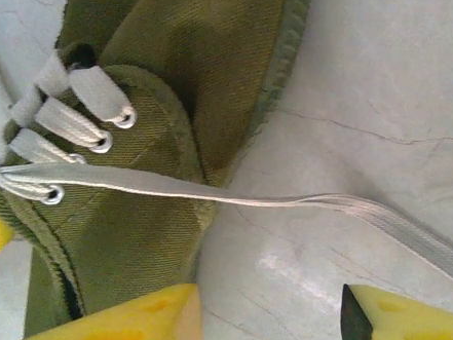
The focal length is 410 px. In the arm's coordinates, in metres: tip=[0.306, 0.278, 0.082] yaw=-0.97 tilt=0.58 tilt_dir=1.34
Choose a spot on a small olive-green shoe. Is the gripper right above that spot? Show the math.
Small olive-green shoe: at (186, 7)
Spot straight below the gripper: (343, 237)
Gap right in the picture: about -0.038 m
Gap up in the picture: about 0.079 m
Picture right, in the arm's axes = (cos(yaw), sin(yaw)) = (cos(-0.97), sin(-0.97)) = (0.565, -0.825)
Picture up, in the arm's axes = (-sin(yaw), cos(yaw)) = (0.825, 0.565)
Move = gap right * picture right + gap up * picture up = -0.038 * (0.565, -0.825) + 0.079 * (0.825, 0.565) = (0.044, 0.076) m
Target = tip + move = (0.306, 0.278) + (0.044, 0.076) = (0.350, 0.354) m
Distance to move = sqrt(0.044^2 + 0.076^2) = 0.088 m
Lined up (within 0.02 m)? 0.088 >= 0.02, so no
